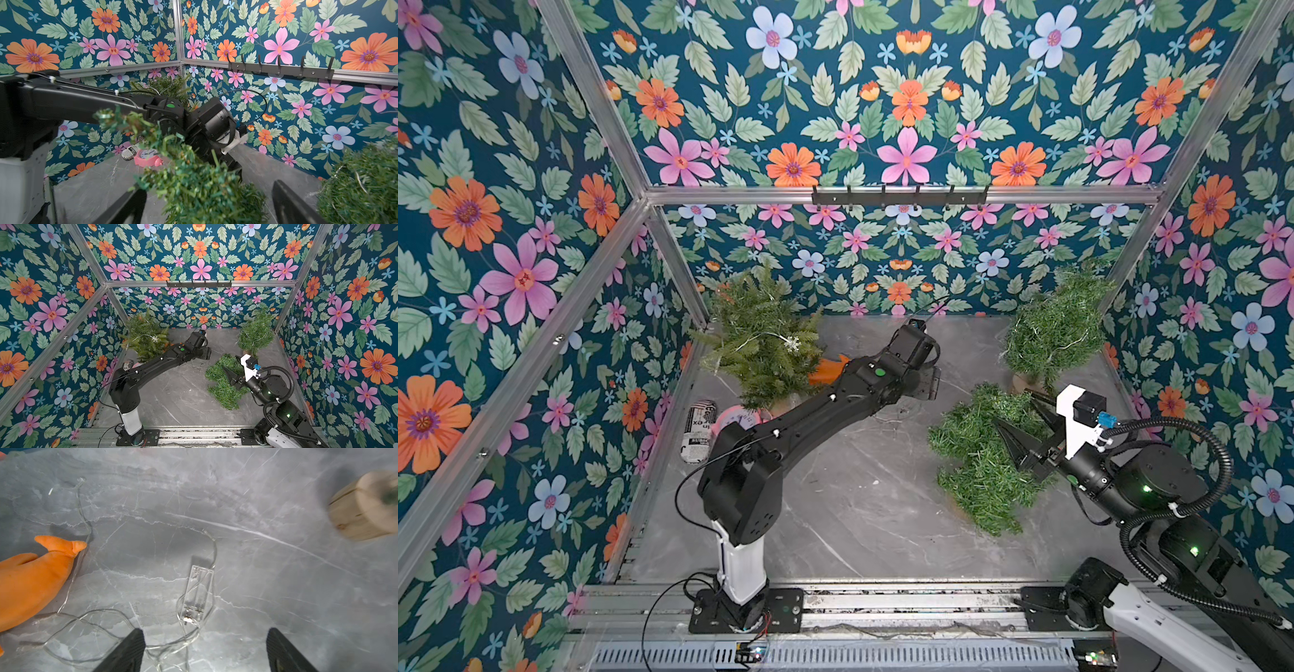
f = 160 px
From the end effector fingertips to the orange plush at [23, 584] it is 24.4 cm.
